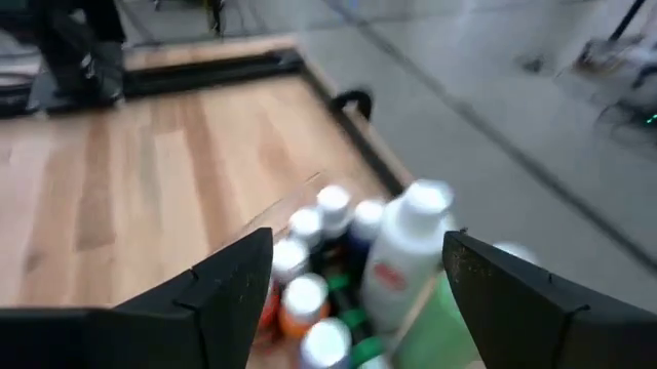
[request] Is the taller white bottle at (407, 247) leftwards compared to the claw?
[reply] no
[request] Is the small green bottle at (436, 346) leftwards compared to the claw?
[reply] no
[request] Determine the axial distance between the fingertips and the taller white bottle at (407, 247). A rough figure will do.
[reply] The taller white bottle at (407, 247) is 4 inches ahead.
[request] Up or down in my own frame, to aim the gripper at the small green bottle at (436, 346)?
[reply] For pointing at the small green bottle at (436, 346), the required vertical shift in the gripper's frame is down.
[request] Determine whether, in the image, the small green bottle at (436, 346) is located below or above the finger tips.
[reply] The small green bottle at (436, 346) appears below the finger tips in the image.
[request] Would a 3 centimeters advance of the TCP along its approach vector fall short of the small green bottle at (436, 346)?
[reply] yes
